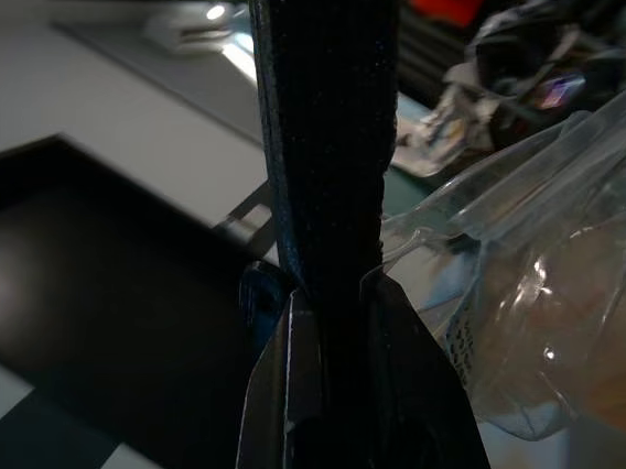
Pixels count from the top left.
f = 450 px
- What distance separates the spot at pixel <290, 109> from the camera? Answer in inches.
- In this image, the depth of the spot at pixel <290, 109> is roughly 3.1 inches.
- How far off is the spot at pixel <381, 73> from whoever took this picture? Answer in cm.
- The spot at pixel <381, 73> has a depth from the camera of 7.8 centimeters.
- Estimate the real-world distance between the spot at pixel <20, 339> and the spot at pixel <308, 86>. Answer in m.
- The distance separating the spot at pixel <20, 339> and the spot at pixel <308, 86> is roughly 0.921 meters.
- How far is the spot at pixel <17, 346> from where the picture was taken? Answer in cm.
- The camera sees the spot at pixel <17, 346> at a depth of 79.4 centimeters.
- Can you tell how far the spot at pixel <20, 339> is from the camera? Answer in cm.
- Measured from the camera, the spot at pixel <20, 339> is 80.1 centimeters away.
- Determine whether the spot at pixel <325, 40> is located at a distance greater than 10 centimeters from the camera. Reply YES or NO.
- NO.
